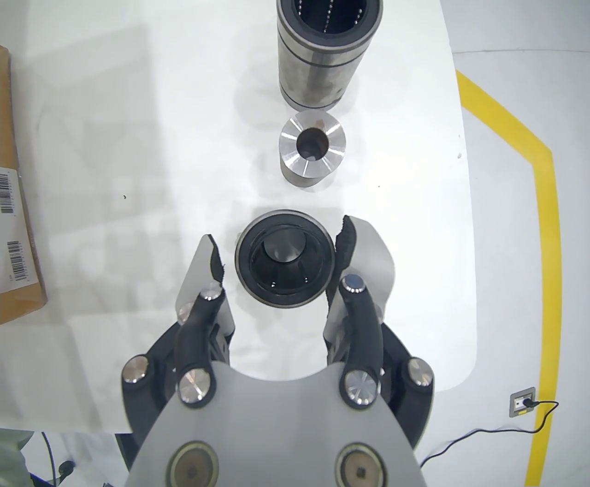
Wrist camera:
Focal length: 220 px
What's the spatial distance between the spot at pixel (120, 161) and the small steel bushing seen at (311, 154) in centimeters?

15.7 cm

Range to the small steel bushing seen at (311, 154) in centimeters?

12.2 cm

Is it more than 4.7 cm from the camera to the tall linear bearing seen at (327, 50)? Answer yes or no.

yes

Find the distance between the spot at pixel (80, 204) and the camera. Measure in centimeters.

17.6 cm

What distance separates the spot at pixel (270, 89) from the camera in centimeters?

16.5 cm

Which is farther out, the spot at pixel (135, 387) or the spot at pixel (220, 149)?

the spot at pixel (220, 149)

In terms of distance to the camera, which is greater: the spot at pixel (158, 352) or the spot at pixel (141, 45)?

the spot at pixel (141, 45)

